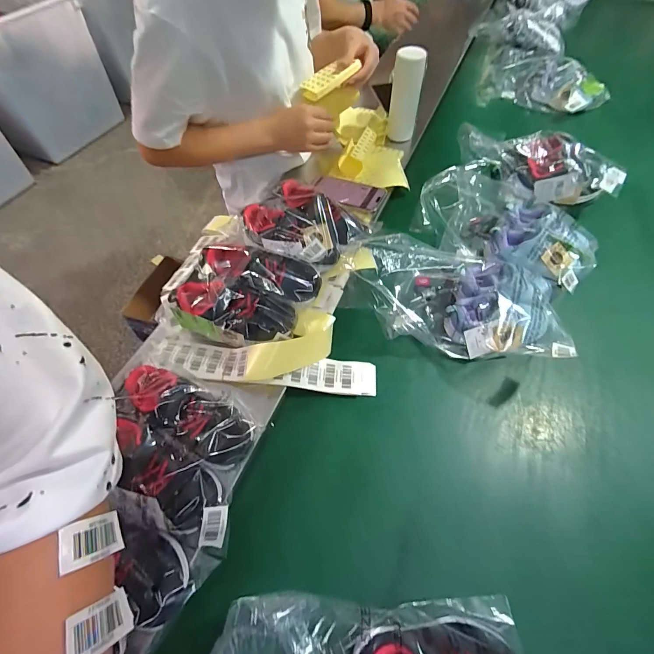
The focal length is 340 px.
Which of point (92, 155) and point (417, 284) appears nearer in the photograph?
point (417, 284)

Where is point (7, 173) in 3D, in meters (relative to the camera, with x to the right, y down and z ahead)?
(-1.481, -0.714, 1.573)

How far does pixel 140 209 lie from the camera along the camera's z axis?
67.67 inches

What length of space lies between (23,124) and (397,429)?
2368mm

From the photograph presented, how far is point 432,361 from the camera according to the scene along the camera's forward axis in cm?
53.2

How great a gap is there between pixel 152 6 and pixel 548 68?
0.962 meters

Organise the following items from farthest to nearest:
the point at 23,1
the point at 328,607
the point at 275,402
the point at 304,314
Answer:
the point at 23,1 → the point at 304,314 → the point at 275,402 → the point at 328,607

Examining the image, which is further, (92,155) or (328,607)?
(92,155)

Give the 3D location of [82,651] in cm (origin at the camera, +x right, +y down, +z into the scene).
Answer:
(-13.3, 17.7, 18.5)

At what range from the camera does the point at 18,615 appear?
183 millimetres

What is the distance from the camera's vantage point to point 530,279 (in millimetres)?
541

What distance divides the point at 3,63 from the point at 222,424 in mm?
2153

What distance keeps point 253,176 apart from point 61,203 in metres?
1.596

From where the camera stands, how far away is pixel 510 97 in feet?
3.022

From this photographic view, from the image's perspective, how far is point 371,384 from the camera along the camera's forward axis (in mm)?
507

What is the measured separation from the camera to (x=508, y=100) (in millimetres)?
921

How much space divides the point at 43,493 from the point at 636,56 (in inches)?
82.69

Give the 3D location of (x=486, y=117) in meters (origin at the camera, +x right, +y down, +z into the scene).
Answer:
(0.445, -0.585, 0.947)

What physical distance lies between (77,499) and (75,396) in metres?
0.063

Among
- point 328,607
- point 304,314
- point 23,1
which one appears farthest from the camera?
point 23,1

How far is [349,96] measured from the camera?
721 millimetres

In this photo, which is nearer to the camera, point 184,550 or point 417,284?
point 184,550

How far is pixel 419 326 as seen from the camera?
20.65 inches
